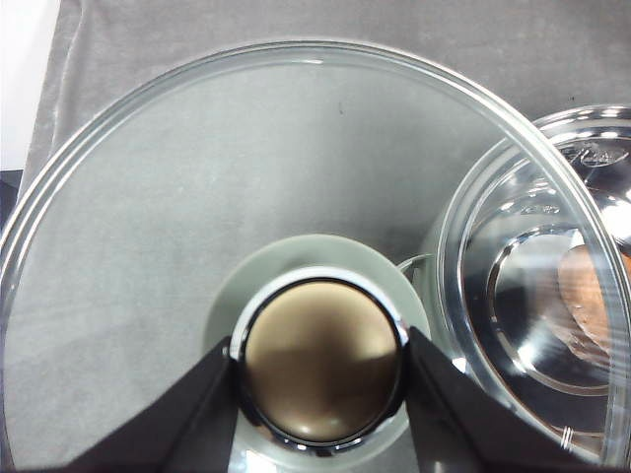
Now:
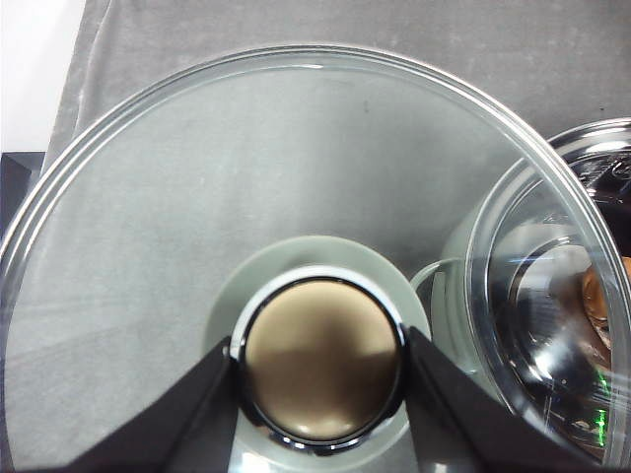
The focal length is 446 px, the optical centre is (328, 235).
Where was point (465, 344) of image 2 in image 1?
[441, 337]
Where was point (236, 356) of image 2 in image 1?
on the gripper
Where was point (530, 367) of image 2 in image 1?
[512, 358]
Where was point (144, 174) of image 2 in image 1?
[122, 187]
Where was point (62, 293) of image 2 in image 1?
[46, 310]
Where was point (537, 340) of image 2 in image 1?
[517, 332]
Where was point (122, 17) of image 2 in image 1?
[94, 31]
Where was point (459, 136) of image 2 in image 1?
[434, 132]
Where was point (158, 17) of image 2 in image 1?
[129, 29]
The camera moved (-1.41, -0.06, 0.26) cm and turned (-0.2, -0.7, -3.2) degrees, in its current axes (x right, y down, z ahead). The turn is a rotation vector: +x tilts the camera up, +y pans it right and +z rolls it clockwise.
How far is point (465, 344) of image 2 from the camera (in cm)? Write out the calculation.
Same point in image 1: (441, 337)
Lens distortion: small
Corrected for the turn = (441, 337) rotated by (0.2, 0.7, 3.2) degrees = (441, 342)
Parallax in x = 441 − 465 = -24 px
Pixels from centre = 441 − 328 = 113 px
Depth = (focal length × move right − pixels from centre × move ahead) ÷ parallax = (446 × (-1.41) − 113 × 0.26) ÷ (-24) = (-628.86 − 29.38) ÷ (-24) = -658.24 ÷ (-24) = 27.4 cm
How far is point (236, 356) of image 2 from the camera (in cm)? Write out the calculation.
Same point in image 1: it moves with the camera, so can't triangulate
Estimated depth ≈ 10.9 cm
